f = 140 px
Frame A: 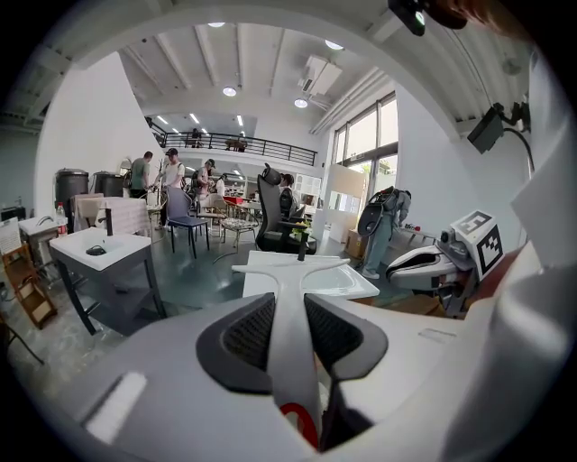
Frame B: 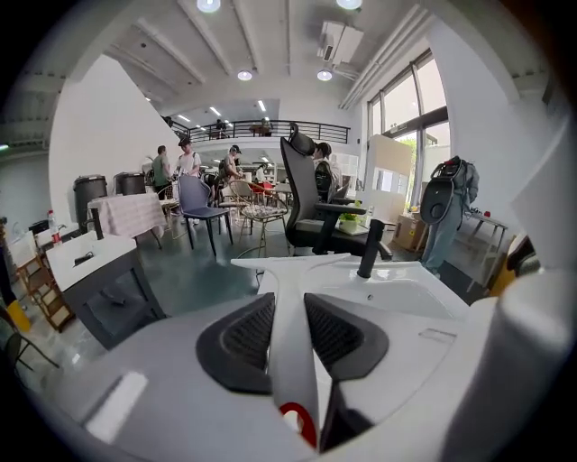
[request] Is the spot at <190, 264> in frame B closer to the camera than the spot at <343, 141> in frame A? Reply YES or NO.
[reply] YES
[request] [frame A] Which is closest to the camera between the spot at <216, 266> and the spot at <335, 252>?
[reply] The spot at <216, 266>
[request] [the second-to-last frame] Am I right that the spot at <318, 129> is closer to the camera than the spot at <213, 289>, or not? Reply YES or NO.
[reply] NO
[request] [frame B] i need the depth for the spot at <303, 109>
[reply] 4.79 metres
